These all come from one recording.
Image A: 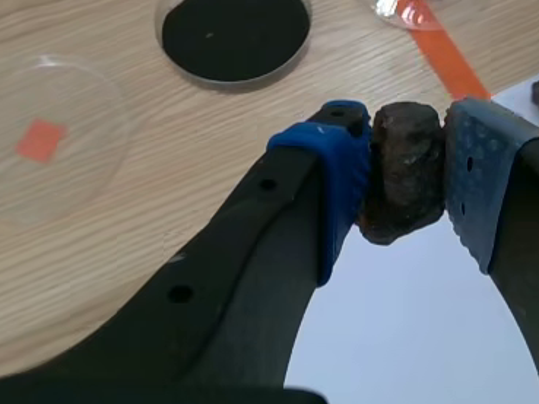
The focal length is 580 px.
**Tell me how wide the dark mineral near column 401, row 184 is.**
1.7 cm

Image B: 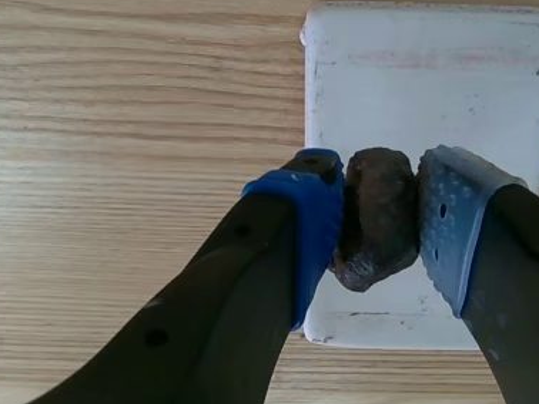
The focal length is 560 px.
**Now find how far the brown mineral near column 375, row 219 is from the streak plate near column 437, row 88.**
3.4 cm

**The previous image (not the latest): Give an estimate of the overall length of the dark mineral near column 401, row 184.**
3.2 cm

